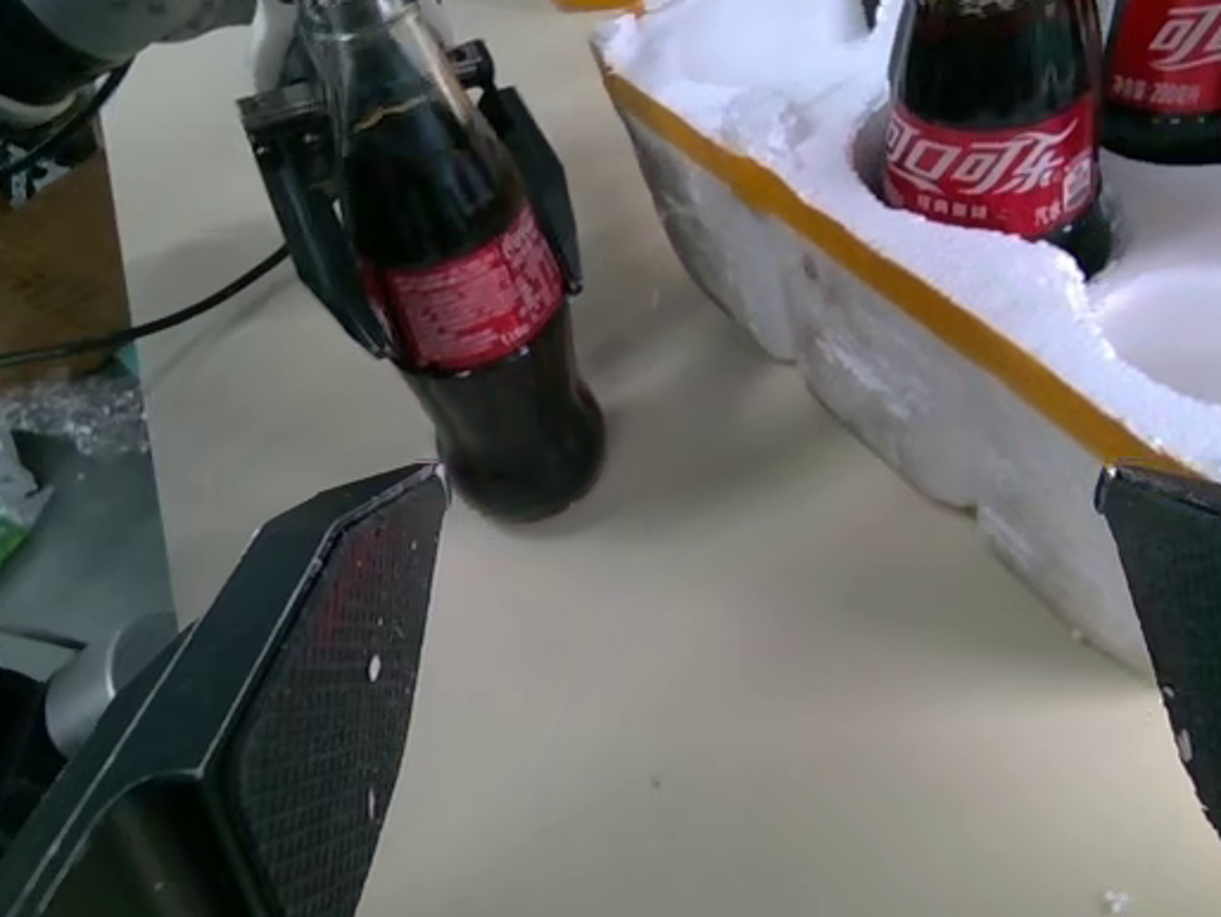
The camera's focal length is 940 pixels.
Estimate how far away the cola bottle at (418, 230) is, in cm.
24.3
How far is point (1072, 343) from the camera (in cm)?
18.3
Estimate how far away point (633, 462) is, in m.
0.313
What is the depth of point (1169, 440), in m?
0.166
